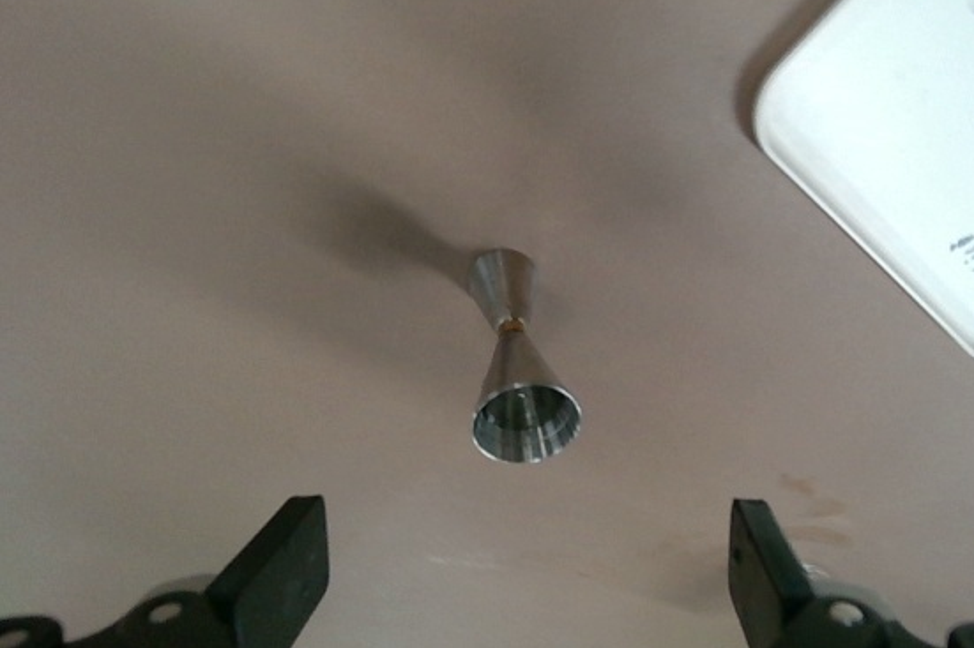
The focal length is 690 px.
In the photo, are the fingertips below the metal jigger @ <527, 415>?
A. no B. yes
B. yes
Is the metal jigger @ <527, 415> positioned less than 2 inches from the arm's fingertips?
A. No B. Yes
A. No
